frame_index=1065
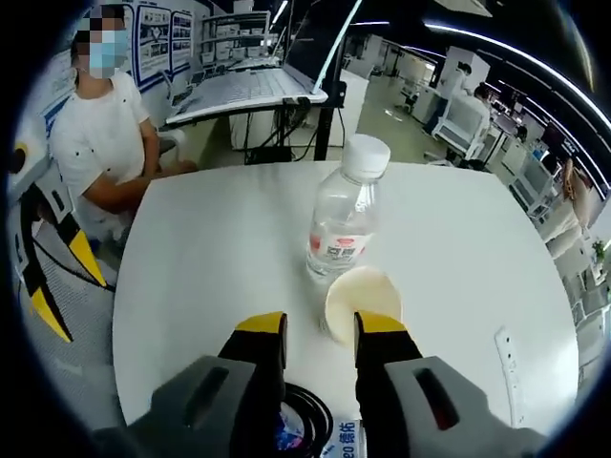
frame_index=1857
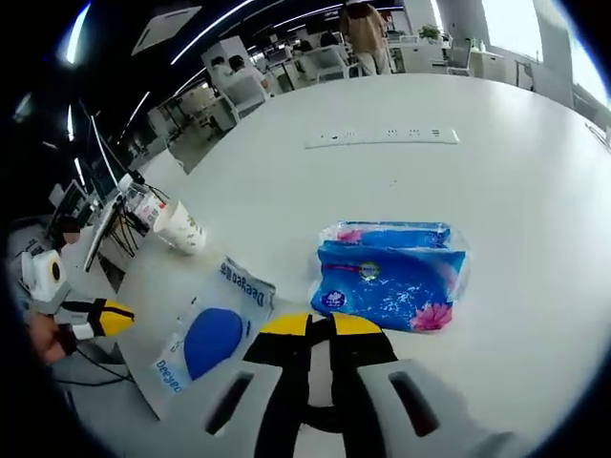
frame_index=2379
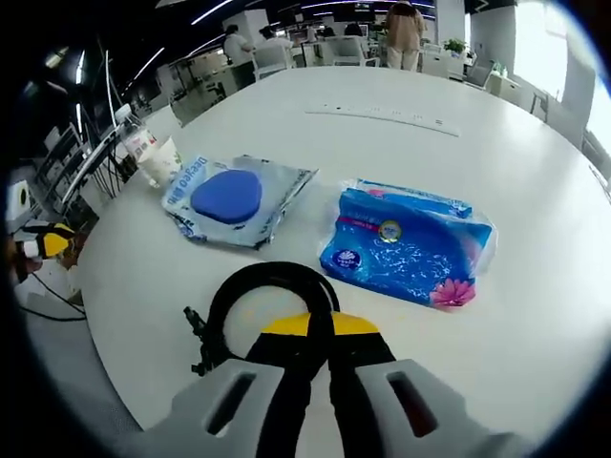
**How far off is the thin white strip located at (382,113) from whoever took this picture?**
Approx. 0.326 m.

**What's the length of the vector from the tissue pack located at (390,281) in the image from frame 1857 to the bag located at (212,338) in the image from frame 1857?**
Approx. 0.204 m.

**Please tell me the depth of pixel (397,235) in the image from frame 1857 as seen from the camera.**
Approx. 0.192 m.

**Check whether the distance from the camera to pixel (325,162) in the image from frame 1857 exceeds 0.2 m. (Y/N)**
Y.

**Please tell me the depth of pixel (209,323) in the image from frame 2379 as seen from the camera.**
Approx. 0.131 m.

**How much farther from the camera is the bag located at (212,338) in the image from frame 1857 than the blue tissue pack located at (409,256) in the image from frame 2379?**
0.039 m.

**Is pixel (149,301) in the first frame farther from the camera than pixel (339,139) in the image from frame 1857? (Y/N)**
N.

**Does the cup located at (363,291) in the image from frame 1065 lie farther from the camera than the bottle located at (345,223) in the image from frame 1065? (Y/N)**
Y.

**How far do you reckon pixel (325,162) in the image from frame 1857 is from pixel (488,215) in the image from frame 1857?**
Approx. 0.265 m.

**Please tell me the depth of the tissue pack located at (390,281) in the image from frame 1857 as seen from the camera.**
Approx. 0.169 m.

